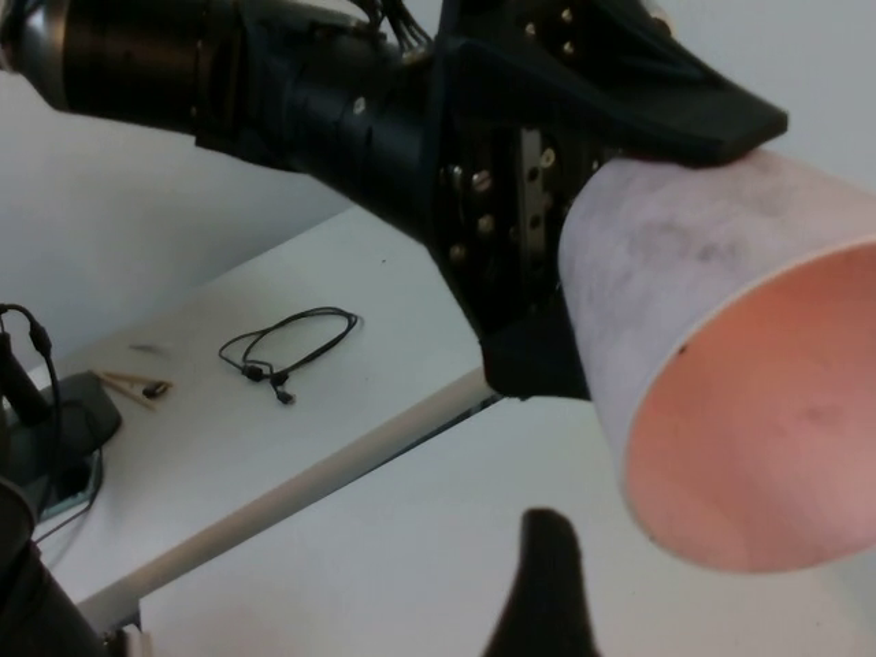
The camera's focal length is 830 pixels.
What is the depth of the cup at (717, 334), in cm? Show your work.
Physical span ≈ 7.9 cm
Edges: (717, 169), (717, 568)
Span in the image = 568 − 169 = 399 px
Distance from the camera = focal length × physical span / span in the image = 830 × 7.9 / 399 = 16.4 cm
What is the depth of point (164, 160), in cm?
105.8
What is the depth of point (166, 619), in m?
0.55
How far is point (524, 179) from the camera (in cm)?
22.2
